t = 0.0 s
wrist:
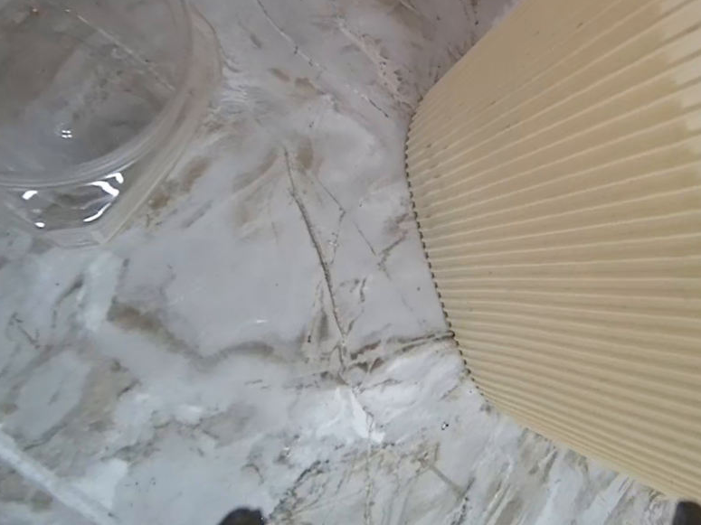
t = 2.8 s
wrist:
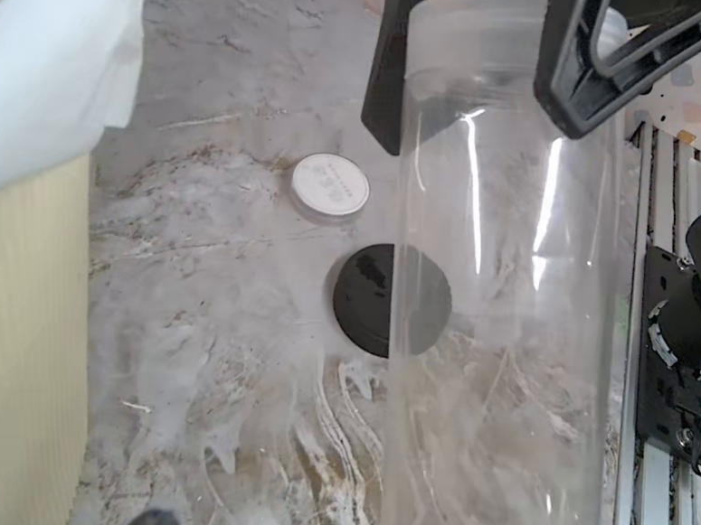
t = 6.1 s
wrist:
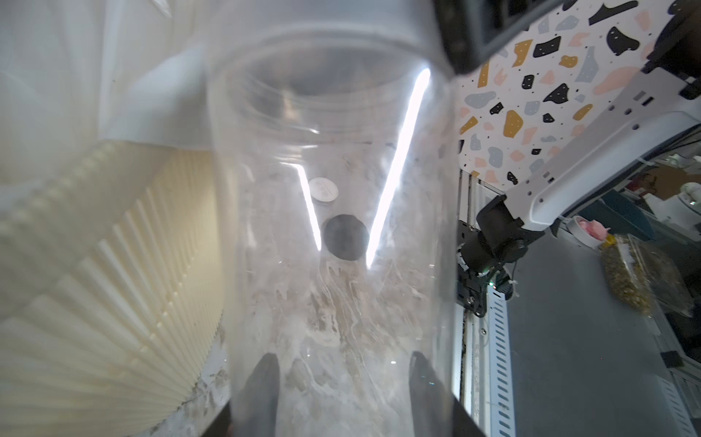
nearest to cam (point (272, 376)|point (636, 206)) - point (272, 376)
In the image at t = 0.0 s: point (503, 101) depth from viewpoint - 0.216 metres
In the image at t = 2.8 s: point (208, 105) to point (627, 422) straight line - 0.431 metres
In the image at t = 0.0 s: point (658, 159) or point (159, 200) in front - point (658, 159)
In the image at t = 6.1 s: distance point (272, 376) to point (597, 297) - 0.753 metres
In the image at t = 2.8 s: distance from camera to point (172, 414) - 0.405 metres
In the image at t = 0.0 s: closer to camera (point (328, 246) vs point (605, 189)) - point (605, 189)
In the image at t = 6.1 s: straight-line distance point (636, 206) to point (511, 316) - 0.593 metres
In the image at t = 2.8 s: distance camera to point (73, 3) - 0.127 metres
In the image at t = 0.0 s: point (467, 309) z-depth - 0.300 metres
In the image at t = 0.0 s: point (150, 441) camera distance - 0.287 metres
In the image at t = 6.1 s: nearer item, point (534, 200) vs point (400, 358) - point (400, 358)
